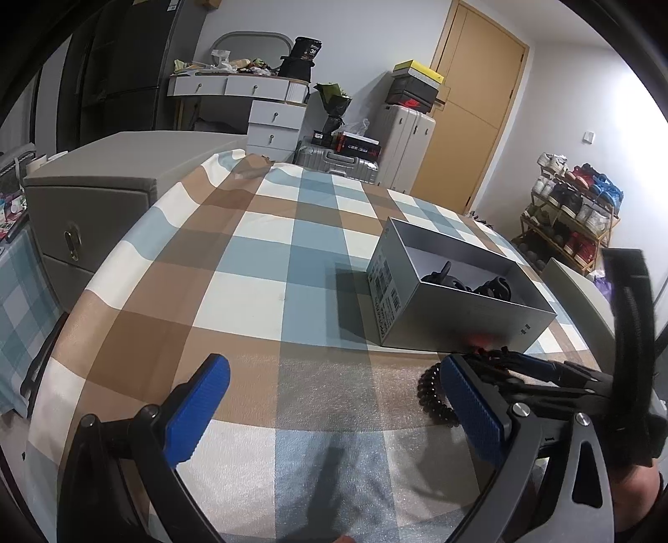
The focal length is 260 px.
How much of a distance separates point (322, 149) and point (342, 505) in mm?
1477

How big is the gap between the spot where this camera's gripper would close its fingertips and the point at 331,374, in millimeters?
39

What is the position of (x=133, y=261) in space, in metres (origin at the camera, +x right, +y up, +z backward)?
(-0.176, 0.021, -0.174)

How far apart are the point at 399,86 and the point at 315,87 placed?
0.593 m

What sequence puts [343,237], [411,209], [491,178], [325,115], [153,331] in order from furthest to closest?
1. [491,178]
2. [325,115]
3. [411,209]
4. [343,237]
5. [153,331]

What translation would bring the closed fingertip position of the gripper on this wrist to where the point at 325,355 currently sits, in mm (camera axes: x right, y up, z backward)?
(-6, -13, -41)

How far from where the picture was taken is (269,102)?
1239 mm

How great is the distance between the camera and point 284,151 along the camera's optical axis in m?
1.476

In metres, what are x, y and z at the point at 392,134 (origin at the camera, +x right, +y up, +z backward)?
(0.362, 0.950, -1.393)

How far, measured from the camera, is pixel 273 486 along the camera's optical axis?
0.317 feet

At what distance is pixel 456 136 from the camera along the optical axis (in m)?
1.832

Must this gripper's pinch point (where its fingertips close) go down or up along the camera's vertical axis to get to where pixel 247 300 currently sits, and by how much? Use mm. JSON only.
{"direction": "up", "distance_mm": 24}

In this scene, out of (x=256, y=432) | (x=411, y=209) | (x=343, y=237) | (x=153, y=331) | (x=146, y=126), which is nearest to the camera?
(x=256, y=432)

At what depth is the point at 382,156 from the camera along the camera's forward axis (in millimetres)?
1500

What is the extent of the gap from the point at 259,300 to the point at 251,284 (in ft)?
0.068

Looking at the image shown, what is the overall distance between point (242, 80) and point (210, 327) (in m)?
1.642

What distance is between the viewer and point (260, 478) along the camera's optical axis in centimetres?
9.8

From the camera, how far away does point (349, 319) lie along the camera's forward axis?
205mm

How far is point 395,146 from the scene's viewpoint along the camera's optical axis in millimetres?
1447

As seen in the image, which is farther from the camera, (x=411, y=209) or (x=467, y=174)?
(x=467, y=174)

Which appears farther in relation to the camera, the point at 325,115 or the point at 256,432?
the point at 325,115

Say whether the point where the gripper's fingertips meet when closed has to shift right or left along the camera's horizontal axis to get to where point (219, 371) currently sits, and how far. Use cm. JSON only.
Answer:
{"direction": "left", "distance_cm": 4.8}

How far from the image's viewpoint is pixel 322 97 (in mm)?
1501

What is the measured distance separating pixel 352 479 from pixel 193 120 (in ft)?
7.123

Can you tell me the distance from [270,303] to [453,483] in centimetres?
18.6

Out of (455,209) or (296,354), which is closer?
(296,354)

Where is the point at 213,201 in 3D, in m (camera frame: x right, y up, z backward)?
(-0.161, 0.111, -0.301)
